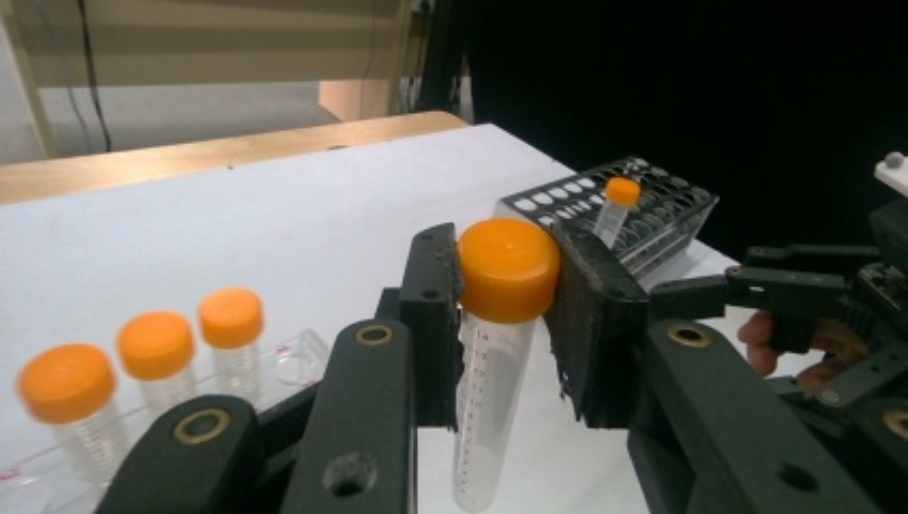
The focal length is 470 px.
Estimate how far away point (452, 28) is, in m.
1.51
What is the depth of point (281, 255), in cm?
37.4
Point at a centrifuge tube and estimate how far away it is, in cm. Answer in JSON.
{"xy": [508, 251], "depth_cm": 9.3}
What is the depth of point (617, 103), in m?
1.18
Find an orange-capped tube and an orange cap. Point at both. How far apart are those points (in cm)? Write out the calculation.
Orange-capped tube: at (155, 345), depth ≈ 14.4 cm
Orange cap: at (67, 382), depth ≈ 13.0 cm
Offset across the image ≈ 1.7 cm
Depth offset = 14.4 - 13.0 = 1.4 cm
Straight-line distance = √(offset across the image² + depth offset²) = √(1.7² + 1.4²) = 2.2 cm
